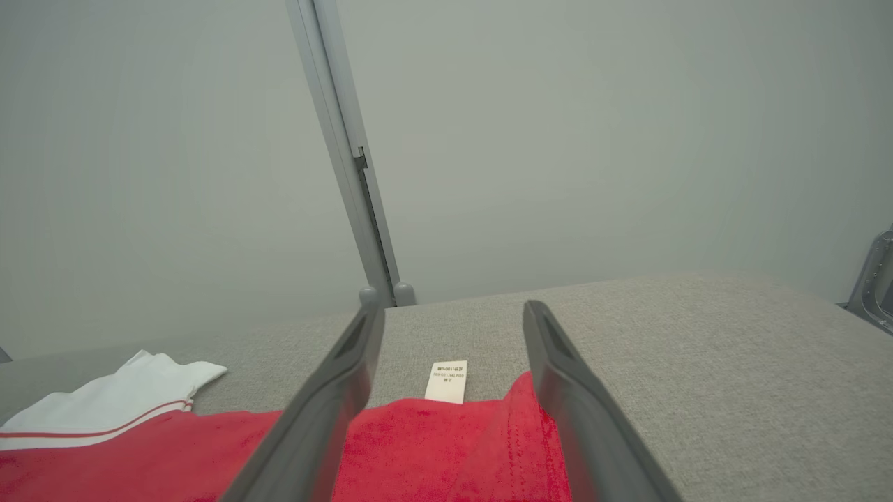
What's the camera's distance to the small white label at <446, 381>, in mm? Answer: It's roughly 231 mm from the lens.
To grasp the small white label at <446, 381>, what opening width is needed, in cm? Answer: Just about 2.5 cm.
